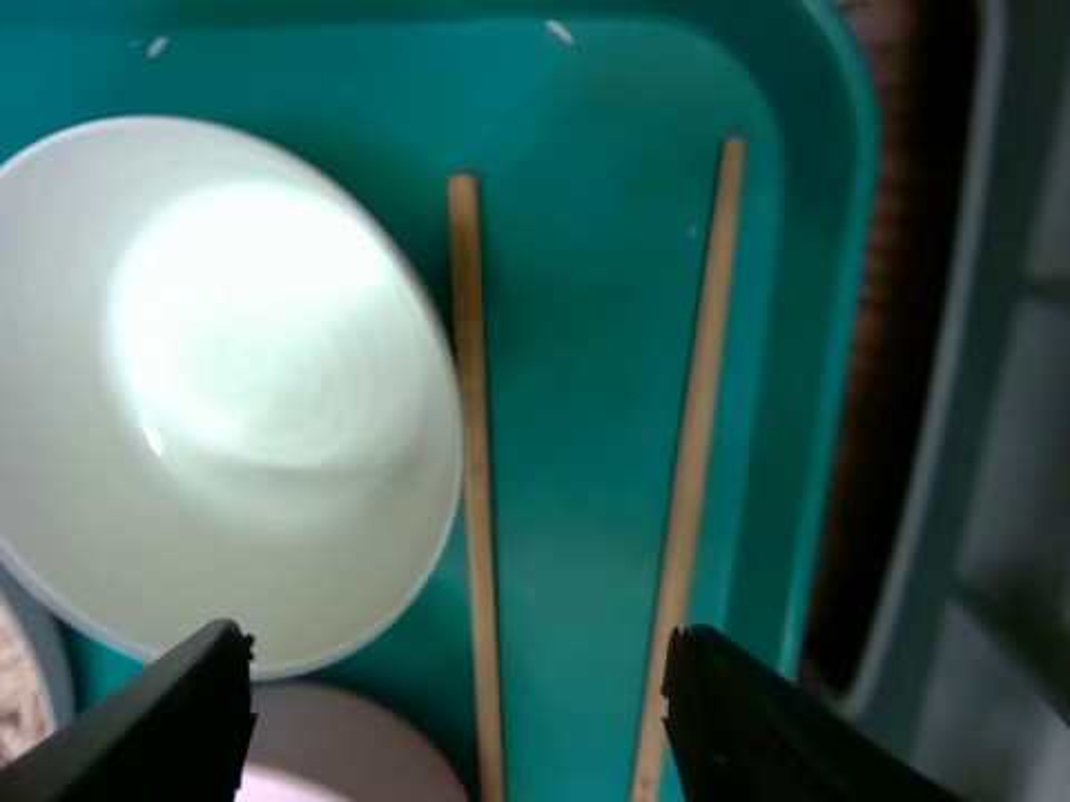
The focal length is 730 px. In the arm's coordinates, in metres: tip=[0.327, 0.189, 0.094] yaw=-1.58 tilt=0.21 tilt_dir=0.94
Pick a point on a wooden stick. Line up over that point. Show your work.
Wooden stick: at (703, 382)
Going straight down, the gripper lands at: (524, 422)
Error right in the picture ≈ 0.043 m
Error up in the picture ≈ 0.013 m
Picture right, in the arm's axes = (cos(yaw), sin(yaw)) = (cos(-1.58), sin(-1.58)) = (-0.009, -1.000)
Picture up, in the arm's axes = (-sin(yaw), cos(yaw)) = (1.000, -0.009)
Move = error right × picture right + error up × picture up = 0.043 × (-0.009, -1.000) + 0.013 × (1.000, -0.009) = (0.013, -0.043) m
Goal = tip + move = (0.327, 0.189) + (0.013, -0.043) = (0.340, 0.146) m
Length of the move = √(0.013² + (-0.043)²) = 0.045 m
Lined up before moving (within 0.02 m)? 0.045 ≥ 0.02, so no
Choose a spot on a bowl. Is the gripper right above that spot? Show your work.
Bowl: at (192, 390)
Going straight down, the gripper lands at: (524, 422)
Error right in the picture ≈ -0.089 m
Error up in the picture ≈ 0.004 m
Picture right, in the arm's axes = (cos(yaw), sin(yaw)) = (cos(-1.58), sin(-1.58)) = (-0.009, -1.000)
Picture up, in the arm's axes = (-sin(yaw), cos(yaw)) = (1.000, -0.009)
Move = error right × picture right + error up × picture up = -0.089 × (-0.009, -1.000) + 0.004 × (1.000, -0.009) = (0.005, 0.089) m
Goal = tip + move = (0.327, 0.189) + (0.005, 0.089) = (0.332, 0.278) m
Length of the move = √(0.005² + 0.089²) = 0.089 m
Lined up (within 0.02 m)? 0.089 ≥ 0.02, so no
